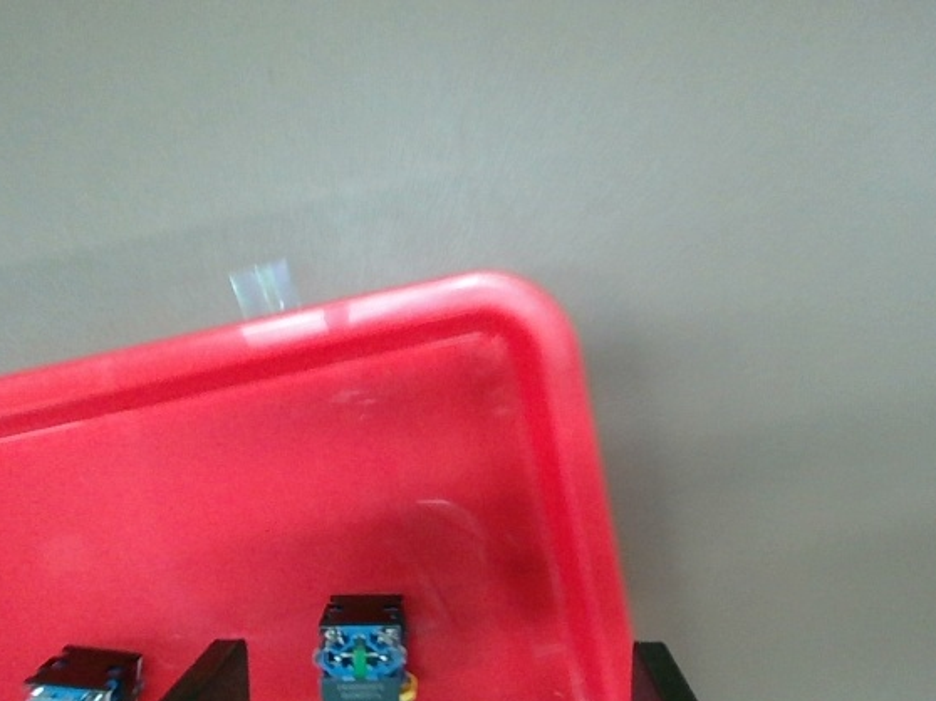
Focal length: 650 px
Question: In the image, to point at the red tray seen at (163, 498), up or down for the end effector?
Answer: Up.

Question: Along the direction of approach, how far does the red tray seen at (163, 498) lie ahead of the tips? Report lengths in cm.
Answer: 10.4 cm.

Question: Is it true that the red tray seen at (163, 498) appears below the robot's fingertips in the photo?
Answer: No.

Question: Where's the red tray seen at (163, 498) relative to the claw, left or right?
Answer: Left.

